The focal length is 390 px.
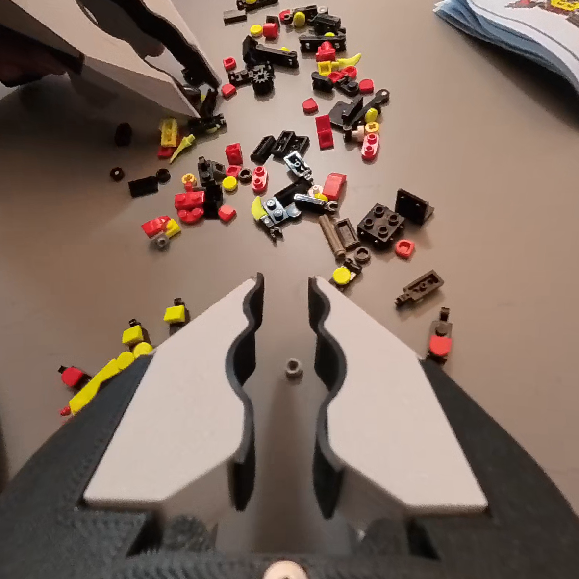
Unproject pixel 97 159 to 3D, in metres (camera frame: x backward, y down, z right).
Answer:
(-0.250, -0.079, -0.119)

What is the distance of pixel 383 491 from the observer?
6.3 centimetres

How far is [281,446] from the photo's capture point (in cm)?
15.9

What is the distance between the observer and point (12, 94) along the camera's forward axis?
0.293 m

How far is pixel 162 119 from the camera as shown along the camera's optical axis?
0.245m

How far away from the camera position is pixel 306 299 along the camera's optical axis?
18.6 cm

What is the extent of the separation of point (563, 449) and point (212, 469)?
5.55 inches

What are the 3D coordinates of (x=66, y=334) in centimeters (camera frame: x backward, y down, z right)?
(-19.9, 2.4, -11.3)

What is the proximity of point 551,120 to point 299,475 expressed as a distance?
0.213m

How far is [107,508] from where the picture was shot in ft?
0.199

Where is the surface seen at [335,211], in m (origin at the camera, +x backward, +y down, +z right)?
(-0.205, -0.039, 0.024)

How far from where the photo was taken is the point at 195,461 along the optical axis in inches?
2.67

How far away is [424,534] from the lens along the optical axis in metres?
0.059

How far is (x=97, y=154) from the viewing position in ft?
0.827
